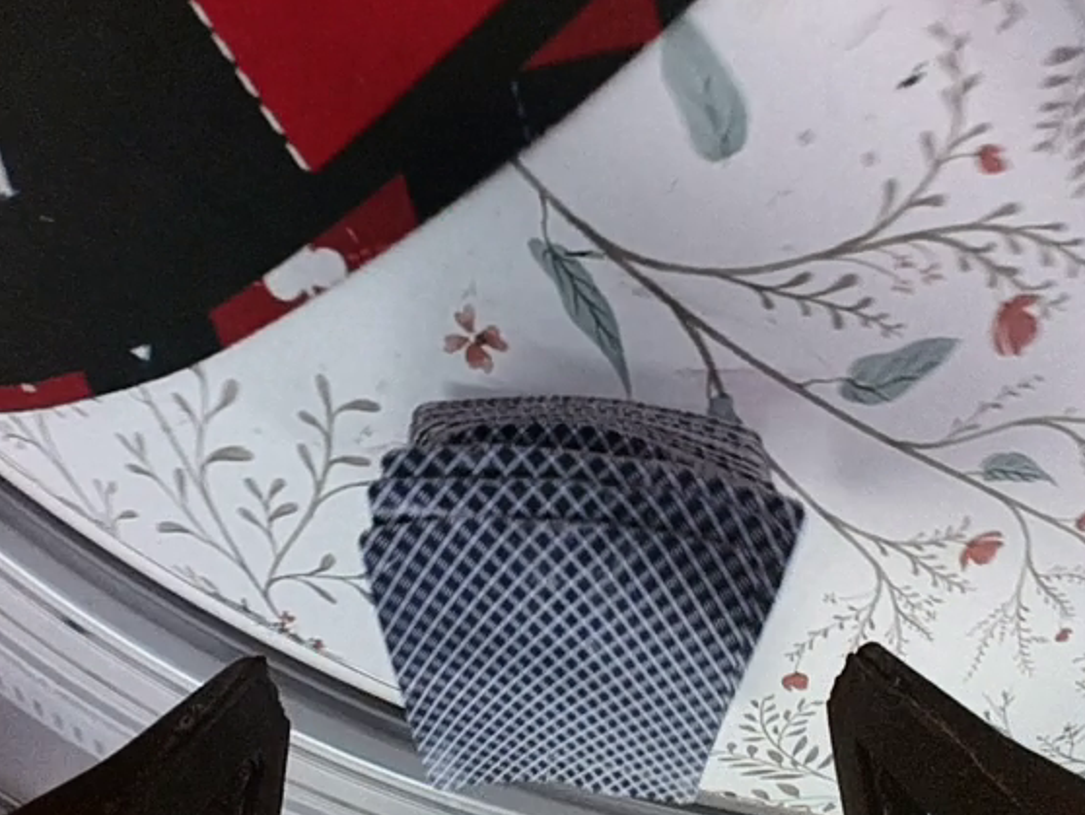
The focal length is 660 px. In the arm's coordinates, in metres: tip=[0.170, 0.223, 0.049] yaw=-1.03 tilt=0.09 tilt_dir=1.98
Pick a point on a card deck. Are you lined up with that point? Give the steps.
Card deck: at (576, 596)
Spot straight below the gripper: (563, 650)
Error right in the image ≈ 0.003 m
Error up in the image ≈ 0.012 m
Image right, in the arm's axes = (cos(yaw), sin(yaw)) = (cos(-1.03), sin(-1.03)) = (0.515, -0.857)
Image up, in the arm's axes = (-sin(yaw), cos(yaw)) = (0.857, 0.515)
Move = error right × image right + error up × image up = 0.003 × (0.515, -0.857) + 0.012 × (0.857, 0.515) = (0.012, 0.004) m
New position = tip + move = (0.170, 0.223) + (0.012, 0.004) = (0.182, 0.227) m
Distance to move = √(0.012² + 0.004²) = 0.013 m
Lined up (within 0.02 m)? 0.013 < 0.02, so yes
